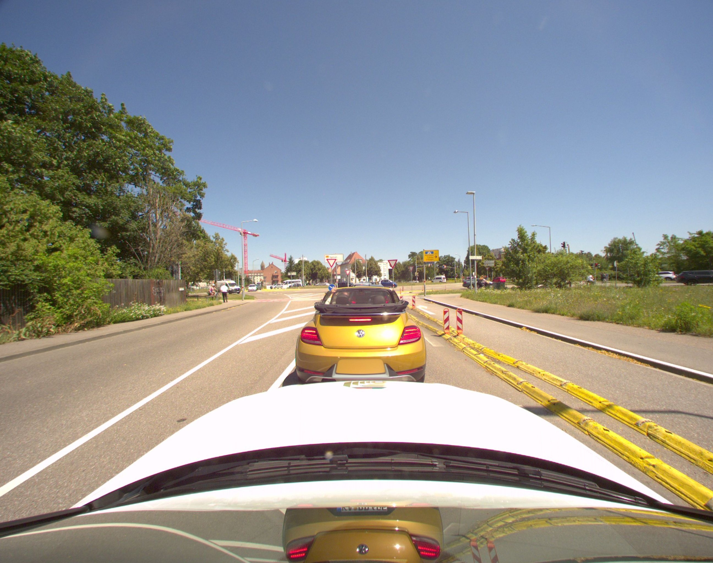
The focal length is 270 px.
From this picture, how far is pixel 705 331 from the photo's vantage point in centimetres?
589

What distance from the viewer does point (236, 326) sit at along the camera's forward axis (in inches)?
407

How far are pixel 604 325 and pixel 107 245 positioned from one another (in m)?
23.7

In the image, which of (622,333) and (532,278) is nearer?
(622,333)

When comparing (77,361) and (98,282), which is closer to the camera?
(77,361)

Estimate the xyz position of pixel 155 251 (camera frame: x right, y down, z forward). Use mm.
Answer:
(-13579, -1827, 17579)

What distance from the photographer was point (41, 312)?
925 centimetres

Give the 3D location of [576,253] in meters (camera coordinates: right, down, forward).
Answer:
(18.90, -2.31, 23.49)

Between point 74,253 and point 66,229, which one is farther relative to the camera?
point 66,229

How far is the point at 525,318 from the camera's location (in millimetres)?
9421

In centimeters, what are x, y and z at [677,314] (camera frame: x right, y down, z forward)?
(752, 80, 635)

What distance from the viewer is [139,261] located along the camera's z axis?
18431 mm

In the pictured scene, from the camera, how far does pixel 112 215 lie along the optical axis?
16.4 meters

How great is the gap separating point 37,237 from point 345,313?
609 inches

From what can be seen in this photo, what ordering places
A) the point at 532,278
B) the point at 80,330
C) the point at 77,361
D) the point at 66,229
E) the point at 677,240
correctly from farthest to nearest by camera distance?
the point at 677,240, the point at 532,278, the point at 66,229, the point at 80,330, the point at 77,361

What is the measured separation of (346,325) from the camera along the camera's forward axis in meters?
3.51

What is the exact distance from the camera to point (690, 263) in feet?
152

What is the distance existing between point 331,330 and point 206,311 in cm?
1599

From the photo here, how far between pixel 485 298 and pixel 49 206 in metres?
21.8

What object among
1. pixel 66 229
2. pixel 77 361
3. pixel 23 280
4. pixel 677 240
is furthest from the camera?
pixel 677 240

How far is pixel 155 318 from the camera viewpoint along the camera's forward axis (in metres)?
13.7

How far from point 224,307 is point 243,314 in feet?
19.3

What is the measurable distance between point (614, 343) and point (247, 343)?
8.56m
